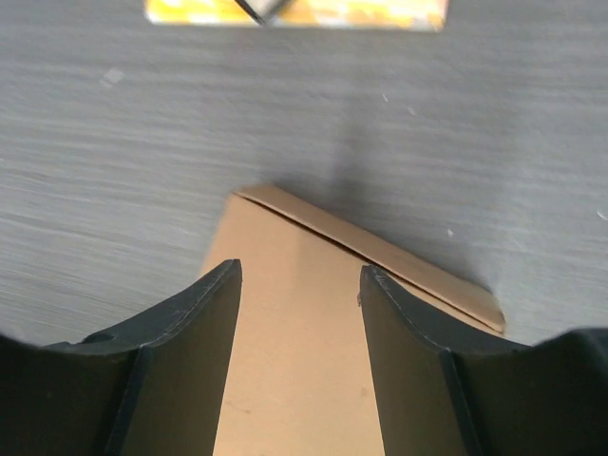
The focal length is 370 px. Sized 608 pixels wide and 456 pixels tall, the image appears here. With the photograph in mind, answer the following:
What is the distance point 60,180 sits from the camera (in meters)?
0.35

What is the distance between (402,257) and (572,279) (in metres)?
0.12

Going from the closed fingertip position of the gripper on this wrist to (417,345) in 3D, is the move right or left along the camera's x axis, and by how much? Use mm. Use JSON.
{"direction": "right", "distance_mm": 25}

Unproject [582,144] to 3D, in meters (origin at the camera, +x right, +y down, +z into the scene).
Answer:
(0.182, -0.054, 0.241)

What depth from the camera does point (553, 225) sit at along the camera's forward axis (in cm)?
25.3

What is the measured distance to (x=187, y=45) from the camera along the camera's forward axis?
0.987 ft

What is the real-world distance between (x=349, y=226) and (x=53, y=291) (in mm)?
315

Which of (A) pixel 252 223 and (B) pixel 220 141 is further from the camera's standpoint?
(B) pixel 220 141

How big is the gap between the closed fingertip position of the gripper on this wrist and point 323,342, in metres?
0.11

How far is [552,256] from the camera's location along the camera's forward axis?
256mm

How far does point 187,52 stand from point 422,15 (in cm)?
18.3

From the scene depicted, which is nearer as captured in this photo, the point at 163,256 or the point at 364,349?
the point at 364,349

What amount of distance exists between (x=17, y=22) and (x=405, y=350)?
0.44m

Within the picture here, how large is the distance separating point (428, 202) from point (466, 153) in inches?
1.68

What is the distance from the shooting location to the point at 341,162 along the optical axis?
283 mm

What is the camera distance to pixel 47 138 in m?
0.35

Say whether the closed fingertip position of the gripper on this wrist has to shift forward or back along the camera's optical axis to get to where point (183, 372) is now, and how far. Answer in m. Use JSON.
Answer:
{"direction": "back", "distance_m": 0.069}

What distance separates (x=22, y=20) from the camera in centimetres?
33.8

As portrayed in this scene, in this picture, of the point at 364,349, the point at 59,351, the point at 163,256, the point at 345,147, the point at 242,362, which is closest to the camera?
the point at 59,351

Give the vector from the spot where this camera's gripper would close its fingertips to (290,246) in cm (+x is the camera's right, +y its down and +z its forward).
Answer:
(-0.7, -0.6, 8.7)

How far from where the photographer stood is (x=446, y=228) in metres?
0.27

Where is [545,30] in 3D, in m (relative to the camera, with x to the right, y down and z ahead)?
(0.155, -0.127, 0.237)

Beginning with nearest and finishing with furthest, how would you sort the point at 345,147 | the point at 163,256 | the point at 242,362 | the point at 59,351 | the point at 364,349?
the point at 59,351 → the point at 364,349 → the point at 242,362 → the point at 345,147 → the point at 163,256

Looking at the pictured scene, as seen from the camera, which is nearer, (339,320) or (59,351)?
(59,351)

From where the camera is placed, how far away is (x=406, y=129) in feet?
0.88

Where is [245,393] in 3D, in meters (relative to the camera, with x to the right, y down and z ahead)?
(-0.042, 0.117, 0.261)

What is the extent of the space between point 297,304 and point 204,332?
146 mm
